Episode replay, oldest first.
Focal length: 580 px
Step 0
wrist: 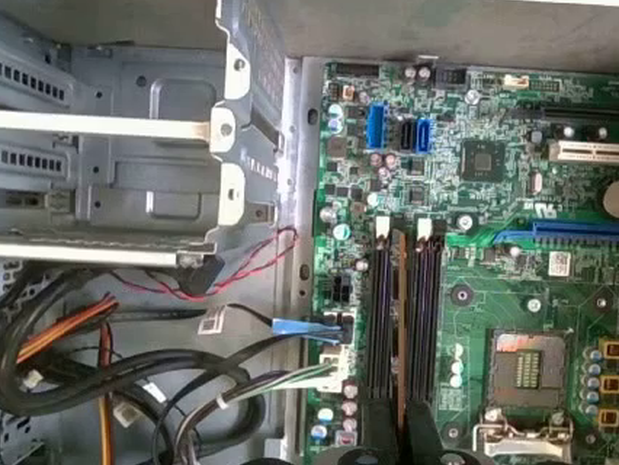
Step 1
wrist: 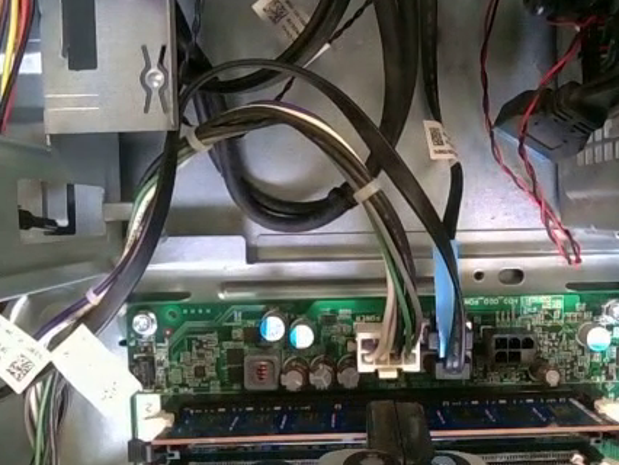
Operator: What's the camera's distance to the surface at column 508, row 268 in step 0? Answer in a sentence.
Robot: The surface at column 508, row 268 in step 0 lies at roughly 300 mm from the camera.
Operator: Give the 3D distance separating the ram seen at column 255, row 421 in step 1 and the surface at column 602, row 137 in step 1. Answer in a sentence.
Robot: The distance from the ram seen at column 255, row 421 in step 1 to the surface at column 602, row 137 in step 1 is 134 mm.
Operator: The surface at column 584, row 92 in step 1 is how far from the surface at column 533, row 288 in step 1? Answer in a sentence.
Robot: Measured point to point, the surface at column 533, row 288 in step 1 and the surface at column 584, row 92 in step 1 are 80 mm apart.
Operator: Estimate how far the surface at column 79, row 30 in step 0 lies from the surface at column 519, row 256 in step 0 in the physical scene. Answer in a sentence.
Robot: From the surface at column 519, row 256 in step 0 to the surface at column 79, row 30 in step 0 it is 248 mm.
